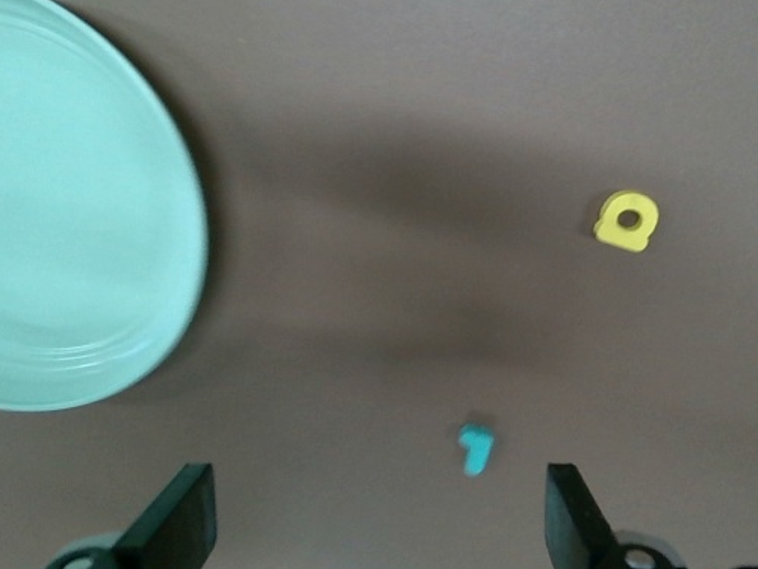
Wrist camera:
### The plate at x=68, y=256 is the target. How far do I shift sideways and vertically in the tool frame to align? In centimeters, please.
You'd move 16 centimeters left and 5 centimeters up.

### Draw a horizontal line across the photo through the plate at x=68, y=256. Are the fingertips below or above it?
In the photo, the fingertips are below the plate at x=68, y=256.

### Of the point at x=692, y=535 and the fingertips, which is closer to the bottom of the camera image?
The point at x=692, y=535 is nearer the bottom of the camera image than the fingertips.

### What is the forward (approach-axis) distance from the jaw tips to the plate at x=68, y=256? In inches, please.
That'd be 5 inches.

